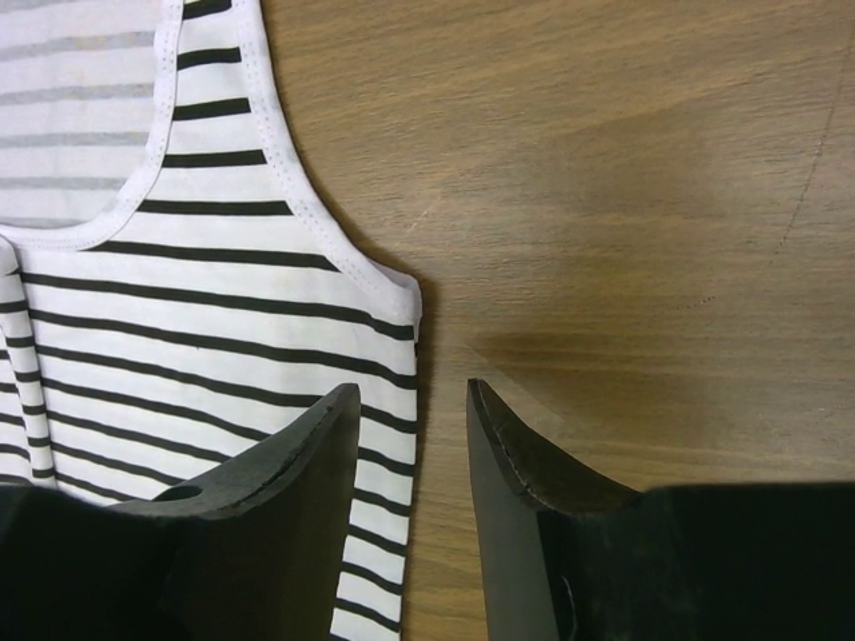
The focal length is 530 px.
Operator: In the image, does the gripper appear to the left of the neckline?
Robot: no
Operator: If the camera stays put, does the black strip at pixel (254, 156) need to go right or left to end up horizontally centred?
Robot: right
Operator: If the gripper moves 6.6 cm straight forward, do its fingertips undershoot the position level with the black strip?
Robot: yes
